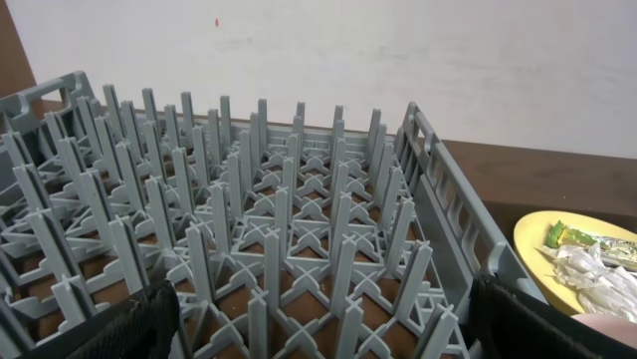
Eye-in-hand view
Question: distance gripper fingertips→the yellow plate at (533, 225)? No need to be exact.
Answer: 39 centimetres

Question: 37 centimetres forward along the gripper axis — would that still leave it short of the grey plastic grid rack at (319, 235)?
Answer: No

